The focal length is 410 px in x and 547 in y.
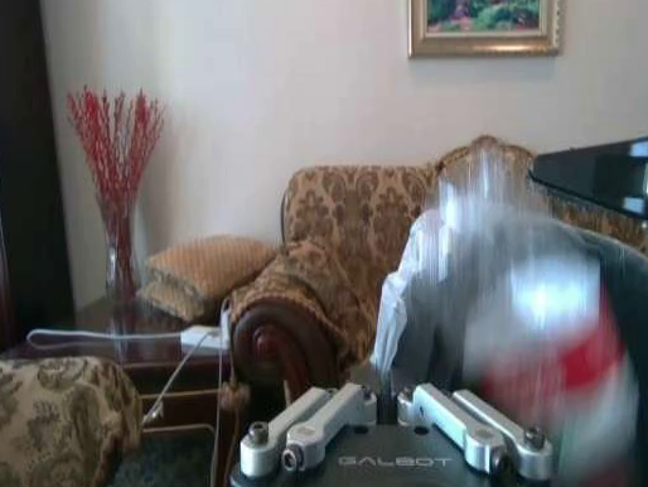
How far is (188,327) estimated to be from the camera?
1.643 meters

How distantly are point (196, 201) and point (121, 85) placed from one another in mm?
572

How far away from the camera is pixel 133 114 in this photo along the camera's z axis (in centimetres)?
215.2

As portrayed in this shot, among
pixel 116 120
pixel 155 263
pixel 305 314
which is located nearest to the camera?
pixel 305 314

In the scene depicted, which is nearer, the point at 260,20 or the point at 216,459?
the point at 216,459

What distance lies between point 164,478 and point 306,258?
38.39 inches

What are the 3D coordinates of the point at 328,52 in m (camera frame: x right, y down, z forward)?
(0.026, -0.757, 2.156)

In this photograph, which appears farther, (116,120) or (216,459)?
(116,120)

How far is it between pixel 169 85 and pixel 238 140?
0.406m

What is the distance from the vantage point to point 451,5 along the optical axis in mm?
2117

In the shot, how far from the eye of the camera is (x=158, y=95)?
2.189 meters

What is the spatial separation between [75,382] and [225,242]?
1.035 metres

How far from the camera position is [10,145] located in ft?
6.287

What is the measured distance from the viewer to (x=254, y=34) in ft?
7.064

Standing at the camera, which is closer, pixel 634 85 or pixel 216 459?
pixel 216 459

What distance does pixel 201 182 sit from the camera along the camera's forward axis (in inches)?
87.48

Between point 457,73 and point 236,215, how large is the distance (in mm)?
1320

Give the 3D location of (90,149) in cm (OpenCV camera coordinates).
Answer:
(-106.7, -32.4, 196.6)

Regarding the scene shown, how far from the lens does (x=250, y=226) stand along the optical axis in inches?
88.01

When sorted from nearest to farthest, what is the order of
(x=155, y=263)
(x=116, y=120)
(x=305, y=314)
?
(x=305, y=314), (x=155, y=263), (x=116, y=120)

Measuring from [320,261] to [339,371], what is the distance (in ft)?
0.985

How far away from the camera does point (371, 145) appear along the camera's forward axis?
219.6cm

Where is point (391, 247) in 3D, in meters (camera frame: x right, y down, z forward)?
(0.316, 0.013, 1.888)
